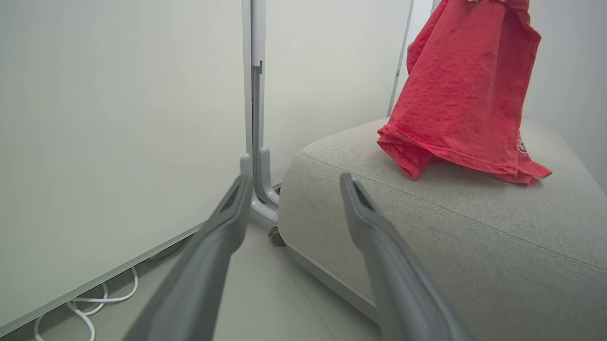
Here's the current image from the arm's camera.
Say the depth of the red garment near (455,142). In meters, please.

around 0.335 meters

Depth of the wall panel near (118,118) from the viewer? In meters, please.

around 0.413 meters

depth check: the surface at (398,56) vs the surface at (269,199), which is farther

the surface at (398,56)

Which is farther away in this picture, the surface at (553,144) or the surface at (461,152)?

the surface at (553,144)

What depth does the camera see the surface at (303,303) at? In meters, please.

around 0.530 meters

